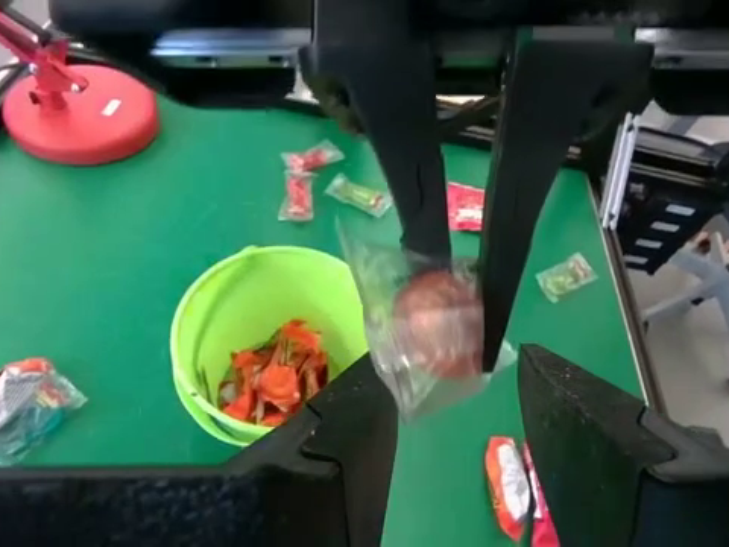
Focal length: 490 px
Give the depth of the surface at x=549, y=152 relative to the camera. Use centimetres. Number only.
10.9
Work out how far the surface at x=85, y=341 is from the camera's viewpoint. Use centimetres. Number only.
44.4
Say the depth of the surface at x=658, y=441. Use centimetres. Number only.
6.0
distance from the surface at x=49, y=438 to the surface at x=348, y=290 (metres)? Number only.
0.251
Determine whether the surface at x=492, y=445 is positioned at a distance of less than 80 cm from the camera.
Yep
